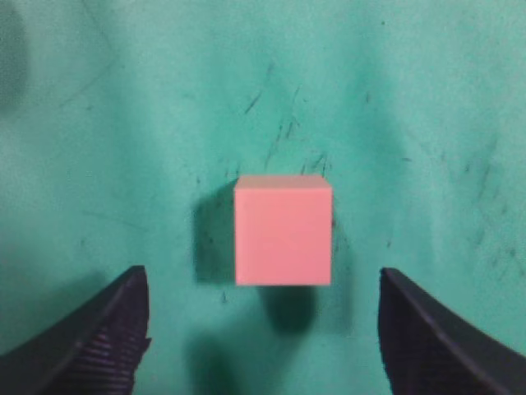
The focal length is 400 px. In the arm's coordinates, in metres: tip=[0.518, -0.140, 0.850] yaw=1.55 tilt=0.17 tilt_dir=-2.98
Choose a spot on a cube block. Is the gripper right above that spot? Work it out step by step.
Cube block: pixel (284, 229)
Going straight down, the gripper lands at: (261, 262)
Error right in the picture ≈ 0.008 m
Error up in the picture ≈ 0.010 m
Picture right, in the arm's axes = (cos(yaw), sin(yaw)) = (cos(1.55), sin(1.55)) = (0.021, 1.000)
Picture up, in the arm's axes = (-sin(yaw), cos(yaw)) = (-1.000, 0.021)
Move = error right × picture right + error up × picture up = 0.008 × (0.021, 1.000) + 0.010 × (-1.000, 0.021) = (-0.010, 0.008) m
Target = tip + move = (0.518, -0.140) + (-0.010, 0.008) = (0.508, -0.132) m
Length of the move = √((-0.010)² + 0.008²) = 0.013 m
Lined up (within 0.02 m)? 0.013 < 0.02, so yes
